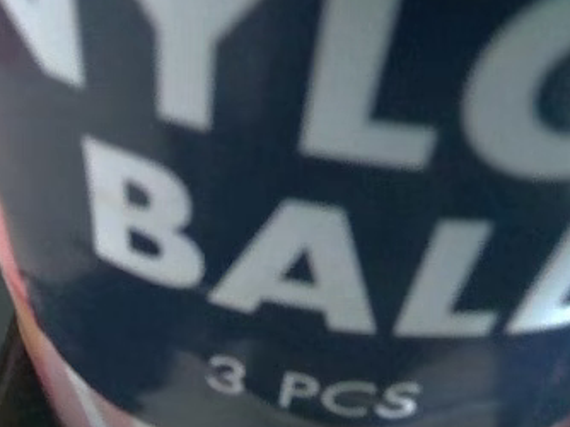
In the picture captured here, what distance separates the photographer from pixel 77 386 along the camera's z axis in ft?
0.19

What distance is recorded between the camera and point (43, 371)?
0.06 m

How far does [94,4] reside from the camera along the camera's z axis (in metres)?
0.04

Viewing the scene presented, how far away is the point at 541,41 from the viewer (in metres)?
0.04

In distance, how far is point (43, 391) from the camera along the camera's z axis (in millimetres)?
65

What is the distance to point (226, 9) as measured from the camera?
0.128 ft

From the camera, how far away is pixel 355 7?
39 mm

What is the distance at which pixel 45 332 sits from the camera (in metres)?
0.06
